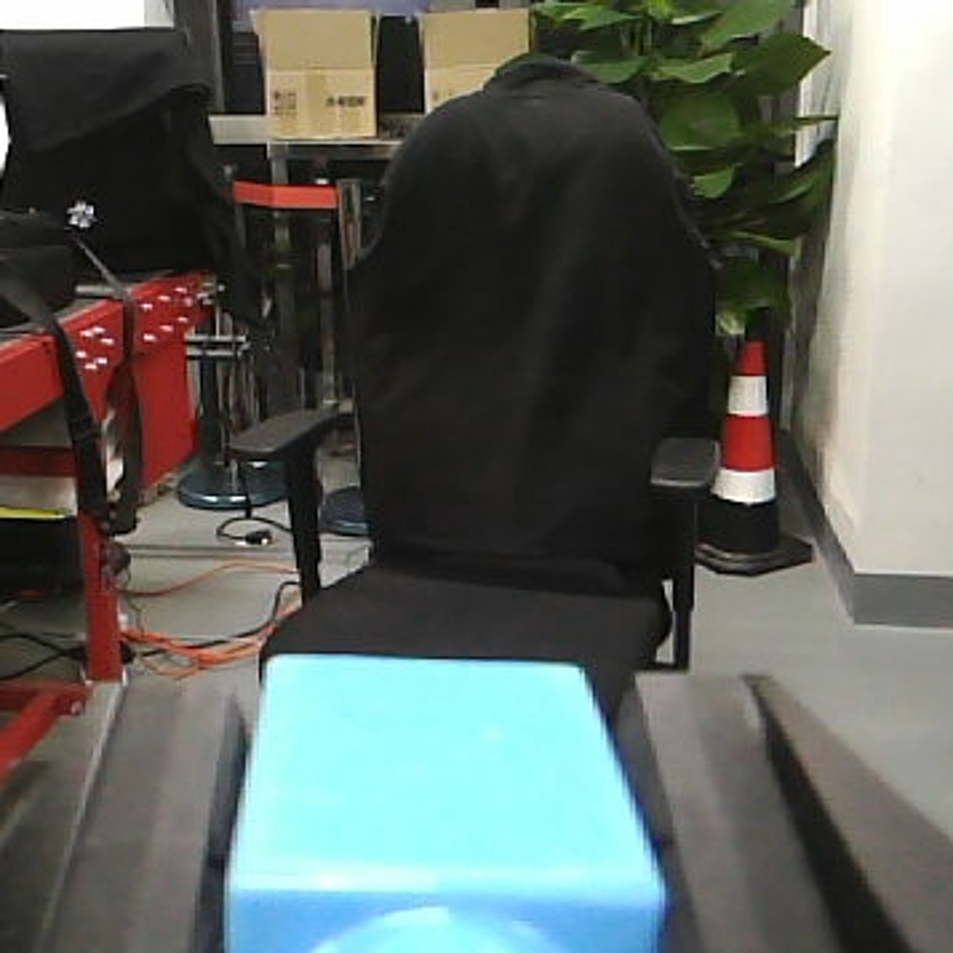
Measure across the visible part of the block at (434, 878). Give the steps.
True span ~ 2.7 cm
Opposite edges: (225, 878), (666, 878)
Span in pixels = 666 - 225 = 441 px
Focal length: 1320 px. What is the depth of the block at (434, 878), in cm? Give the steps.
Distance from the camera = focal length * true span / span in pixels = 1320 * 2.7 / 441 = 8.1 cm
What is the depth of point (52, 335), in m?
1.902
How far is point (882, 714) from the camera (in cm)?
226.1
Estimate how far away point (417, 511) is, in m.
1.964
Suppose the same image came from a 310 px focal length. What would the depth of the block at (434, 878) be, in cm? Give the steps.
Distance from the camera = focal length * true span / span in pixels = 310 * 2.7 / 441 = 1.9 cm
